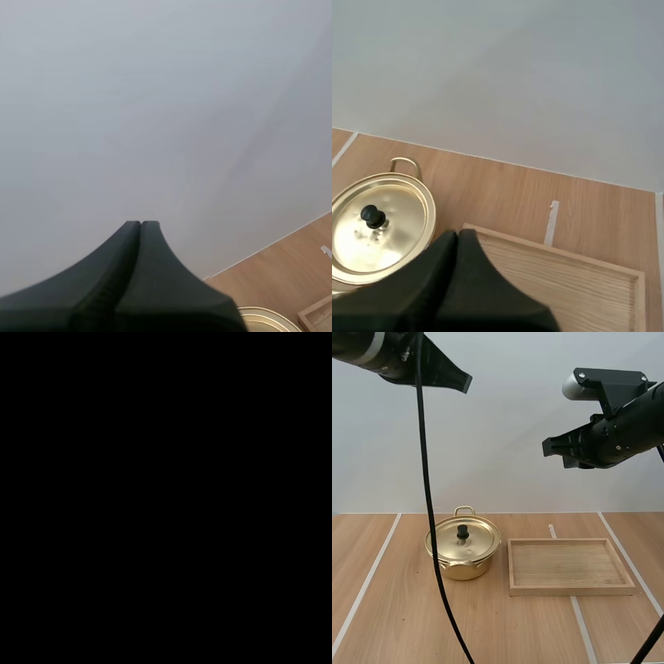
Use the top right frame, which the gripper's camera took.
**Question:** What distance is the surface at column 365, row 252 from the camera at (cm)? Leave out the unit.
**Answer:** 34

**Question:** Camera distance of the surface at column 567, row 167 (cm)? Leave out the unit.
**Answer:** 47

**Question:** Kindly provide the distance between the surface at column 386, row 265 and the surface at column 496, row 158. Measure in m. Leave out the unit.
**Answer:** 0.27

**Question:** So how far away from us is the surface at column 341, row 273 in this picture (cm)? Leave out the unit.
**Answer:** 32

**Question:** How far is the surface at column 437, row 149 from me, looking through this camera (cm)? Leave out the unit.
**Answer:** 54

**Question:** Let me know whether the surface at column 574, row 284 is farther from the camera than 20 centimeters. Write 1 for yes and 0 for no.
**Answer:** 1

